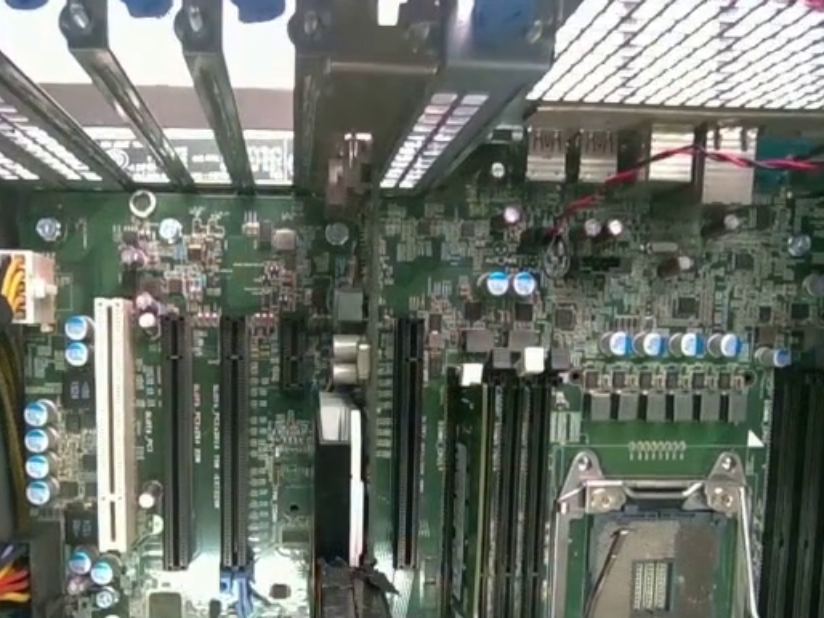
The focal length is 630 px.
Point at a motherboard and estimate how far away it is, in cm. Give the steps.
Location: (555, 377)
Endpoints: (28, 420), (768, 436)
Span in the image = sqrt((768 - 28)**2 + (436 - 420)**2) = 740 px
Real span ~ 27.0 cm
Distance from the camera = focal length * real span / span in the image = 630 * 27.0 / 740 = 23.0 cm
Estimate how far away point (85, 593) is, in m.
0.227
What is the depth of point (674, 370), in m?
0.232
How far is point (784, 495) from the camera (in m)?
0.237
